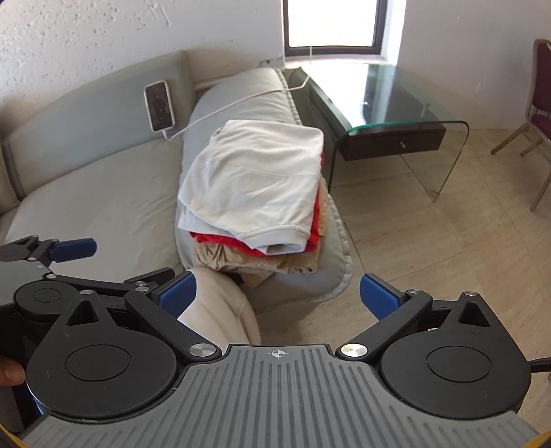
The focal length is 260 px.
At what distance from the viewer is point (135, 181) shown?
0.618m

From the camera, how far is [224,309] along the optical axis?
0.352 meters

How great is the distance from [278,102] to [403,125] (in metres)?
0.367

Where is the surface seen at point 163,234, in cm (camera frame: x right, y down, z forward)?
(-24.8, 3.2, 49.9)

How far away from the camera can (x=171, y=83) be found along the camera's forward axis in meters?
0.671

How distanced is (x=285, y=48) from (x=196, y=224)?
85.5 centimetres

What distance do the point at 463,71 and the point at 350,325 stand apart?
1.364m

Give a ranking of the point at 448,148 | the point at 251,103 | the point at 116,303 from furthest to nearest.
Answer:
the point at 448,148 → the point at 251,103 → the point at 116,303

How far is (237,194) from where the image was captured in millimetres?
397

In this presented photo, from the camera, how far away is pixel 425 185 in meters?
1.013

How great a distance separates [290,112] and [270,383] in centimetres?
65.5

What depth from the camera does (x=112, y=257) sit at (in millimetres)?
453

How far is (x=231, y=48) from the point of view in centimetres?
74.6

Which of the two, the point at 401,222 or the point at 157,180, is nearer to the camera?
the point at 157,180

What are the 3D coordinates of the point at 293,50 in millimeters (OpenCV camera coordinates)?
(48, -687, 887)

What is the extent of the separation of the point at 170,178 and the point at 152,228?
172mm

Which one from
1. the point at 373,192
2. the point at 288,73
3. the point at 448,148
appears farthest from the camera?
the point at 373,192

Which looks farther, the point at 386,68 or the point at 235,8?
the point at 386,68

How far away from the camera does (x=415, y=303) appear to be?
0.258 ft

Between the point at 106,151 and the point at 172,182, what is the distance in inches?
14.57

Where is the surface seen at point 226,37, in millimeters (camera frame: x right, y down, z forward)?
(-189, -621, 707)

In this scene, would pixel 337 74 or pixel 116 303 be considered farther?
pixel 337 74

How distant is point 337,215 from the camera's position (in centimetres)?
46.0
